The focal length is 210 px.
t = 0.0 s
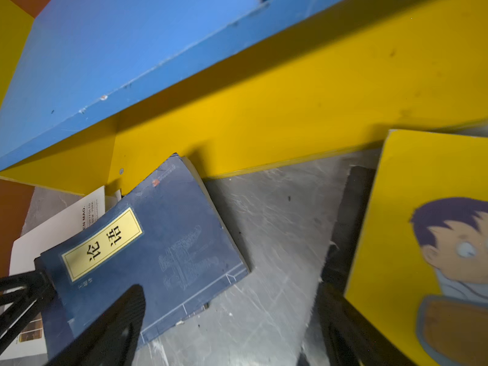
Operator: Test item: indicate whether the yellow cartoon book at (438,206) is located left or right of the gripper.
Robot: Right.
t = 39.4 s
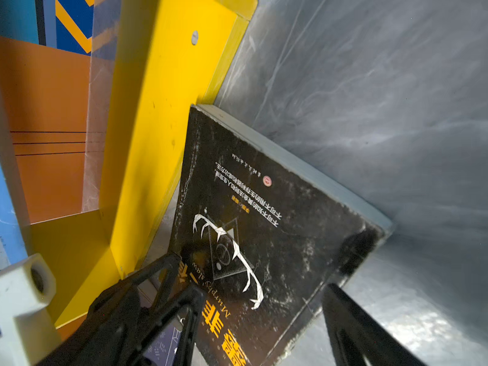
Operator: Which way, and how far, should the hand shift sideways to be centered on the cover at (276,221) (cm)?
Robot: Right by 3.0 cm.
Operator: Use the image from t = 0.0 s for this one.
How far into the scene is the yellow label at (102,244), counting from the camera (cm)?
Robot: 23.2 cm.
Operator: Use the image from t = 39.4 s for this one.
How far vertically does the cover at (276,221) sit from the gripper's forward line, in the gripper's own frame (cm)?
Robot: Up by 0.9 cm.
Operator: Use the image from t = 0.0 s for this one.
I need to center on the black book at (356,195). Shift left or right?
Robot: Right.
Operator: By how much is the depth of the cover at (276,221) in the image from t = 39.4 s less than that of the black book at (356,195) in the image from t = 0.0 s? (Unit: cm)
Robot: 2.3 cm.
